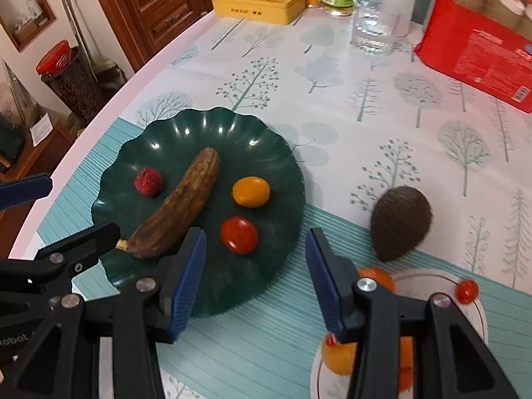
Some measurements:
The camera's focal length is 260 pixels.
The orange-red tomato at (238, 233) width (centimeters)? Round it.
4 cm.
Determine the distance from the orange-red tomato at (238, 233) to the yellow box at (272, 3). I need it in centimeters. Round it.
42 cm.
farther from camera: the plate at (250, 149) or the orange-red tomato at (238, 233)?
The plate.
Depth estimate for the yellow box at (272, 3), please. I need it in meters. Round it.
0.43 m.
